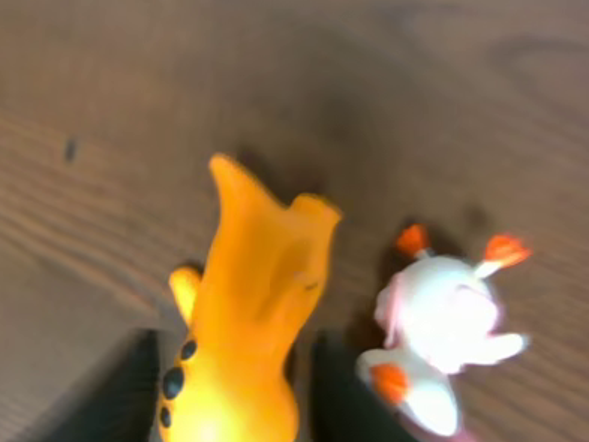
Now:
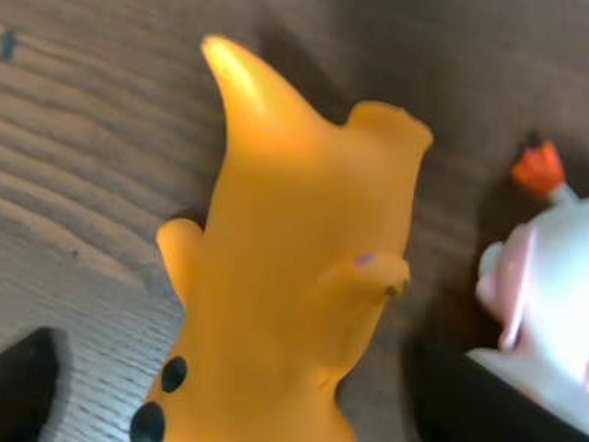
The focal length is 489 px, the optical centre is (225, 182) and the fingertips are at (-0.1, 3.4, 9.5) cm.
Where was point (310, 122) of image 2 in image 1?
[269, 207]
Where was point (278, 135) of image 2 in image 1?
[250, 216]
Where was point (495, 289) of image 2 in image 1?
[383, 314]
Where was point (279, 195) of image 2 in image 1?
[250, 247]
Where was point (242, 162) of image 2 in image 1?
[229, 232]
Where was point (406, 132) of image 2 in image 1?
[323, 213]
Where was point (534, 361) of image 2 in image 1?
[401, 351]
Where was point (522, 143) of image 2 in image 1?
[402, 224]
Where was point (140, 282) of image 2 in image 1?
[156, 313]
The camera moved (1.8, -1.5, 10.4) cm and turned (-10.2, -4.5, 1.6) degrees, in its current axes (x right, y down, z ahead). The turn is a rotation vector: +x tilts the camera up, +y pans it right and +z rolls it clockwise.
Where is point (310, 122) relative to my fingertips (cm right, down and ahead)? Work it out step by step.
In image 1: (269, 207)
Lens distortion: small
Corrected for the turn = (269, 207) rotated by (10.2, 4.5, -1.6) degrees = (308, 118)
Shift in y = 118 - 122 = -4 px, too small to triangulate
Depth ≈ 13.9 cm
Right of the camera = (x - centre x) × depth / focal length = (310 - 225) × 13.9 / 489 = 2.4 cm
Down from the camera = (y - centre y) × depth / focal length = (122 - 182) × 13.9 / 489 = -1.7 cm
From the fingertips = (right, down, depth) - fingertips = (2.4, -1.7, 13.9) - (-0.1, 3.4, 9.5) = (2.5, -5.1, 4.4) cm
Between the fingers? no
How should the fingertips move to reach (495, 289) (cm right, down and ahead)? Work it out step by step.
In image 1: (383, 314)
Lens distortion: small
Corrected for the turn = (383, 314) rotated by (10.2, 4.5, -1.6) degrees = (423, 221)
Shift in x = 423 - 495 = -72 px
Pixels from centre = 423 - 225 = 198 px
Depth = (focal length × move right - pixels from centre × move ahead) / shift = (489 × 1.8 - 198 × 10.4) / (-72) = (880.2 - 2059.2) / (-72) = -1179 / (-72) = 16.4 cm
Right of the camera = (x - centre x) × depth / focal length = (495 - 225) × 16.4 / 489 = 9.1 cm
Down from the camera = (y - centre y) × depth / focal length = (289 - 182) × 16.4 / 489 = 3.6 cm
From the fingertips = (right, down, depth) - fingertips = (9.1, 3.6, 16.4) - (-0.1, 3.4, 9.5) = (9.2, 0.2, 6.9) cm
Between the fingers? no
